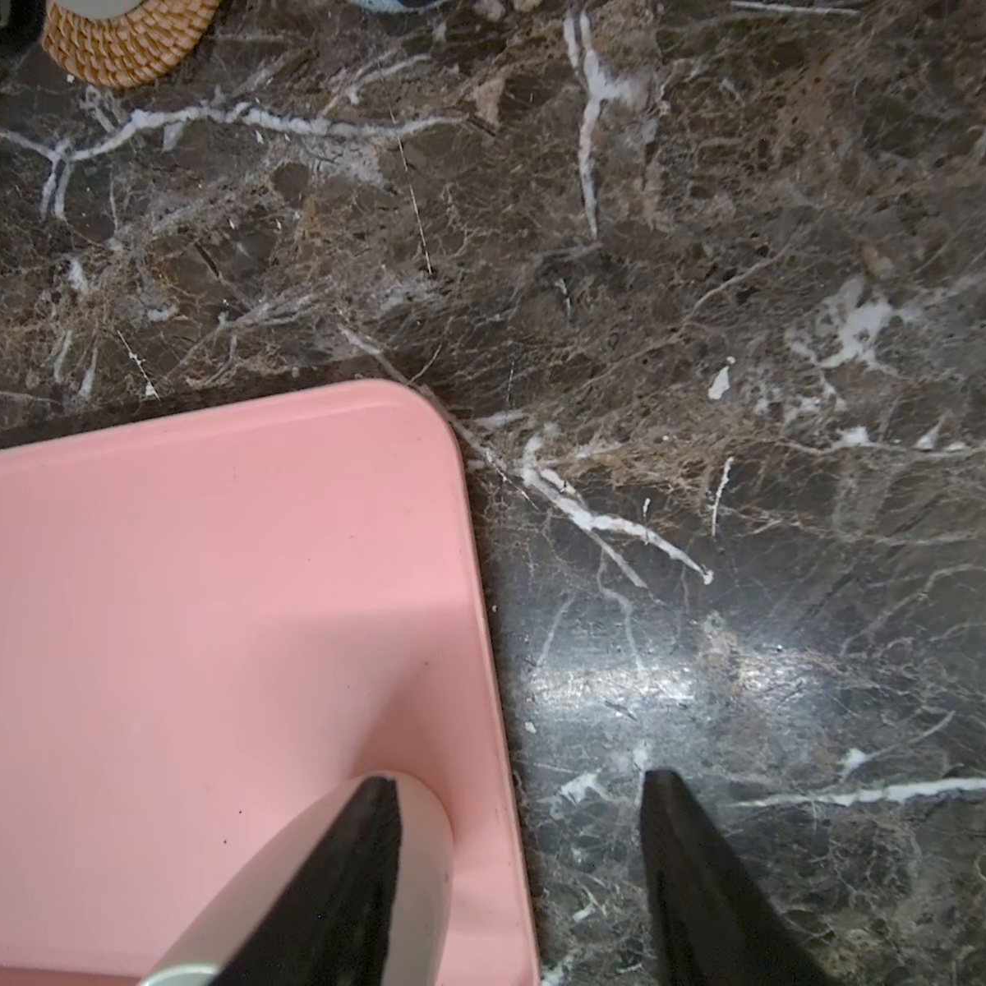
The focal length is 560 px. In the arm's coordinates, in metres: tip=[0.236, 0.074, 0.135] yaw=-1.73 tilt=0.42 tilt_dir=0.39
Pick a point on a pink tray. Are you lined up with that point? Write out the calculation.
Pink tray: at (152, 624)
Going straight down, the gripper lands at: (590, 587)
Offset right in the picture ≈ -0.205 m
Offset up in the picture ≈ -0.027 m
Picture right, in the arm's axes = (cos(yaw), sin(yaw)) = (cos(-1.73), sin(-1.73)) = (-0.159, -0.987)
Picture up, in the arm's axes = (-sin(yaw), cos(yaw)) = (0.987, -0.159)
Move = offset right * picture right + offset up * picture up = -0.205 * (-0.159, -0.987) + (-0.027) * (0.987, -0.159) = (0.006, 0.207) m
Goal = tip + move = (0.236, 0.074) + (0.006, 0.207) = (0.242, 0.281) m
Length of the move = sqrt(0.006^2 + 0.207^2) = 0.207 m
Lined up (within 0.02 m)? 0.207 >= 0.02, so no
